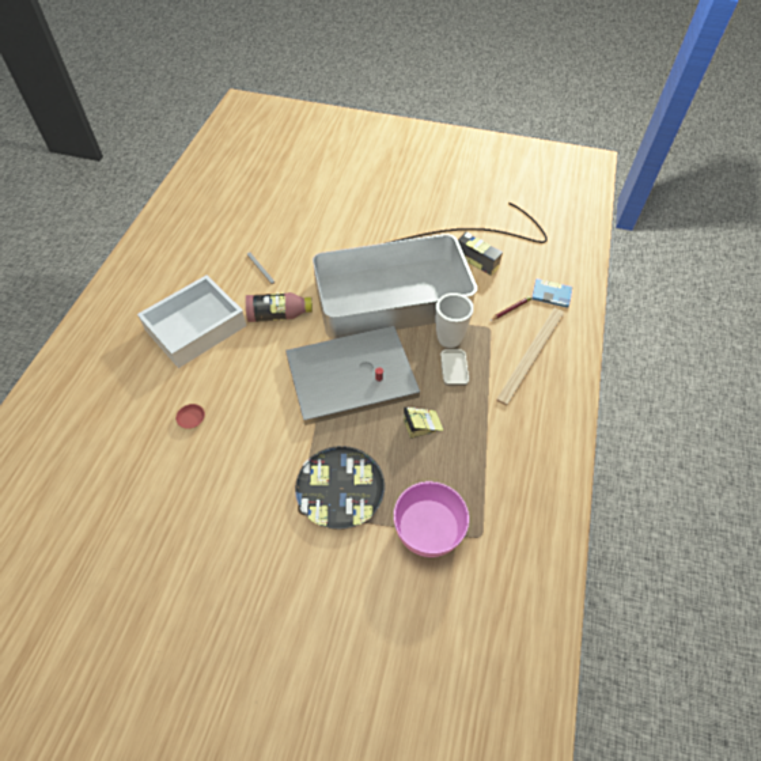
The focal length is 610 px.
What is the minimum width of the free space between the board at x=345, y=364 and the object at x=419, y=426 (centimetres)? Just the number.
3

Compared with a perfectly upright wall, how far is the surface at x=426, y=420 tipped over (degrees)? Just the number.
56

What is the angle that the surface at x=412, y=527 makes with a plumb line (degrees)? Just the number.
90

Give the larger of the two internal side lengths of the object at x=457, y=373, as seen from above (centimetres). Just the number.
7

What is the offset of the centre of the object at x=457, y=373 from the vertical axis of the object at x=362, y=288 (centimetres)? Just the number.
21

